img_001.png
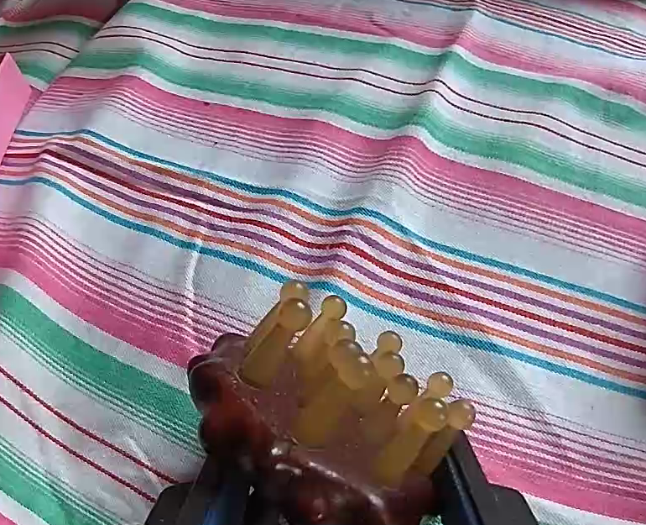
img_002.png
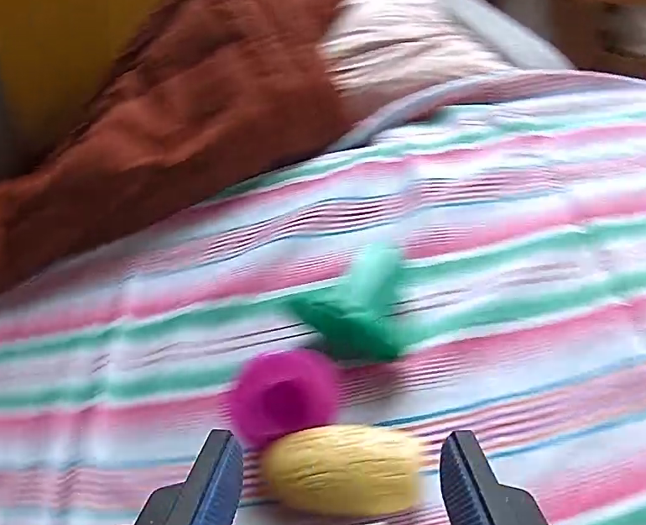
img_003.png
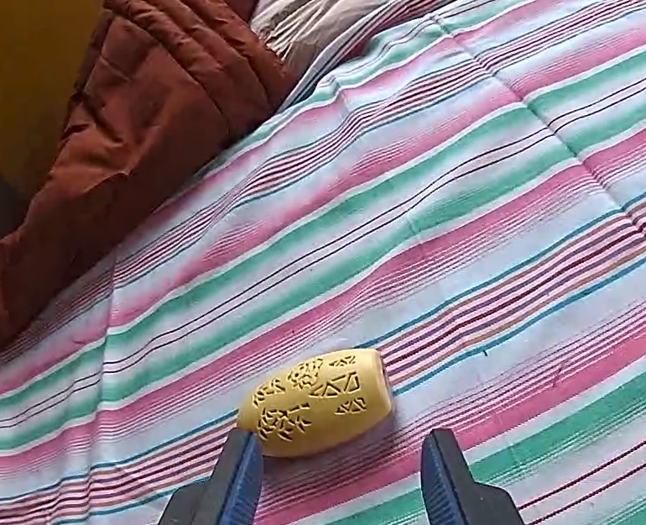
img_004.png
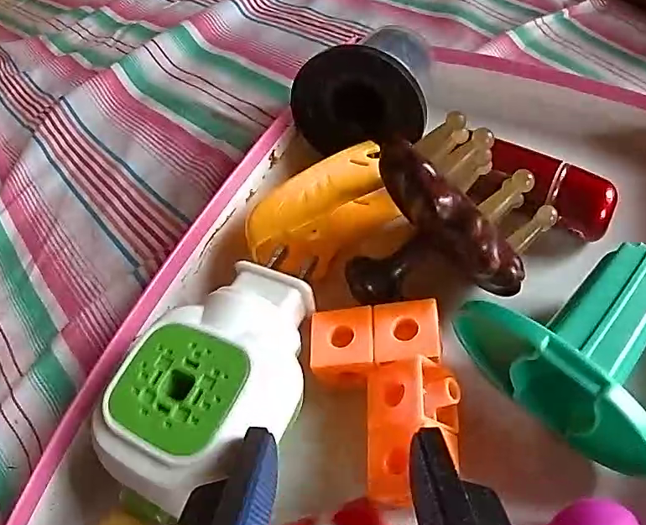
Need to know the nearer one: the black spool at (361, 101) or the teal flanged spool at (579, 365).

The teal flanged spool.

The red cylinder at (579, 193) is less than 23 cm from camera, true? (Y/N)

Y.

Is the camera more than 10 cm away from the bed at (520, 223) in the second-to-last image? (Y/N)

Y.

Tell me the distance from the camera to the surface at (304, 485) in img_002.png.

21.4 cm.

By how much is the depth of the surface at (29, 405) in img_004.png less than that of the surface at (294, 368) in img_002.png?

6.0 cm.

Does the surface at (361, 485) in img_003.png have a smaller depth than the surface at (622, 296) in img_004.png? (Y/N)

N.

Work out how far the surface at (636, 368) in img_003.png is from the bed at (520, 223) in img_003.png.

9.8 cm.

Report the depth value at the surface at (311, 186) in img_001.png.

18.7 cm.

